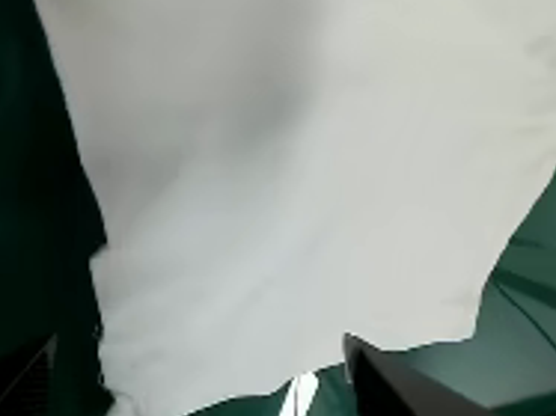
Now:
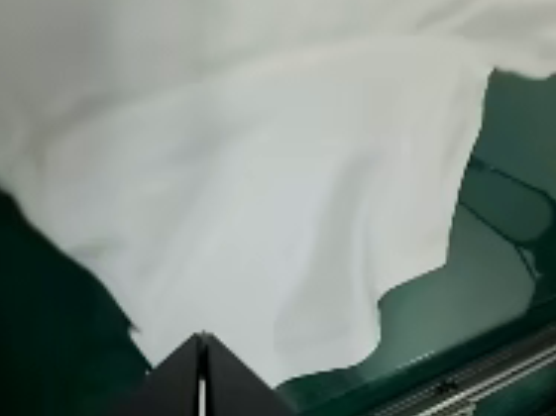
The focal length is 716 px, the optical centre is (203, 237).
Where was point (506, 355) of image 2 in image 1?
out of view
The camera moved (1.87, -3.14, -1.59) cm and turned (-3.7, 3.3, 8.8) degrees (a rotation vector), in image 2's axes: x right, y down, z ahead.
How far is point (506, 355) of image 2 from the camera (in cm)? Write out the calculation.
Same point in image 1: out of view, so can't triangulate
Depth ≈ 51.8 cm
